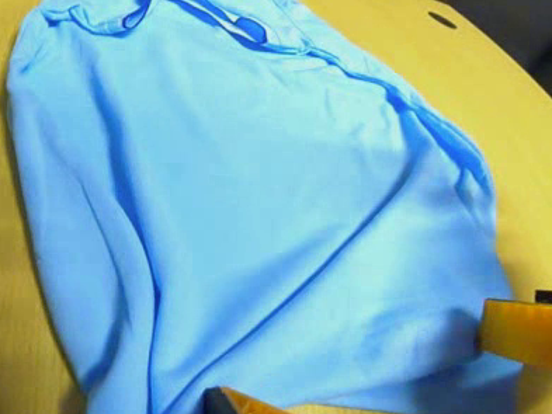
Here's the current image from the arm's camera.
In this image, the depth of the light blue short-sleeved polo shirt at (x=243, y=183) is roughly 0.226 meters.
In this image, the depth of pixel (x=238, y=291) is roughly 0.181 meters.
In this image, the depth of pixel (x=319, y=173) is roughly 0.255 meters.
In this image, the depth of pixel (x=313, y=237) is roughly 0.218 meters.
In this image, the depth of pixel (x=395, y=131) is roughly 0.320 meters.
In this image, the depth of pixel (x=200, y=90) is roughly 0.268 meters.
